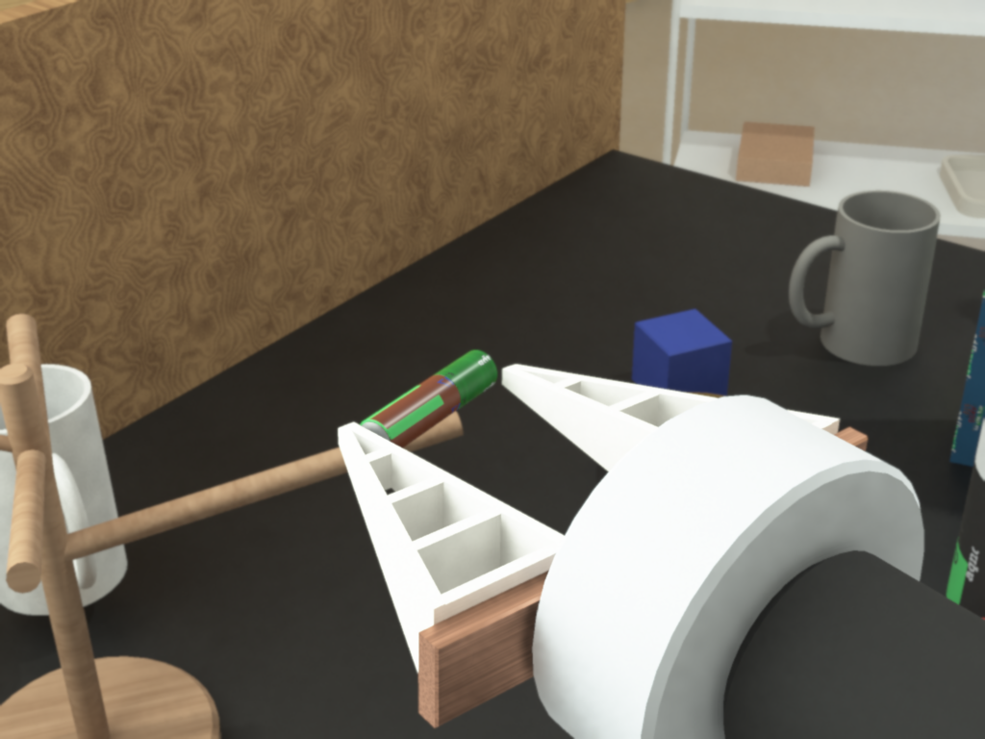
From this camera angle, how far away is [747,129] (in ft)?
6.74

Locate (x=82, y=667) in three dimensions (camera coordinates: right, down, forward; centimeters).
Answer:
(-19.2, 13.9, 64.6)

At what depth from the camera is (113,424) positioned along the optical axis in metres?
0.93

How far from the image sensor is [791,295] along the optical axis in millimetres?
982

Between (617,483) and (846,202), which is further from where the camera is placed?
(846,202)

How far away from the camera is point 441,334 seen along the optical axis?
1.04 m

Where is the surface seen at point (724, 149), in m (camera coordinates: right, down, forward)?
(0.350, -0.332, 2.085)

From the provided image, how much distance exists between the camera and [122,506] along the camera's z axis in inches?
33.92

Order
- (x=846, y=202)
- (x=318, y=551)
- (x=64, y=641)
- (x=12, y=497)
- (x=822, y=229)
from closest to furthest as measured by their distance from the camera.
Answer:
1. (x=64, y=641)
2. (x=12, y=497)
3. (x=318, y=551)
4. (x=846, y=202)
5. (x=822, y=229)

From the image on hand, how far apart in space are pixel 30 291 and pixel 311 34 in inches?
10.68

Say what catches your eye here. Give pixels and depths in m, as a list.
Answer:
- block [681, 354]: 0.924 m
- mug [872, 277]: 0.963 m

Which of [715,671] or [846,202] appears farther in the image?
[846,202]

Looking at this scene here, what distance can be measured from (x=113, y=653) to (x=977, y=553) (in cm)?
45.6

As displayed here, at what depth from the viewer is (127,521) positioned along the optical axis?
61.9cm

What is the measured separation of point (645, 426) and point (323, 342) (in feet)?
2.42

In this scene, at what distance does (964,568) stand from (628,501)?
507 millimetres

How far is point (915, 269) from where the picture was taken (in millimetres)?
961

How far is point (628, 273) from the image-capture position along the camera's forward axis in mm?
1122
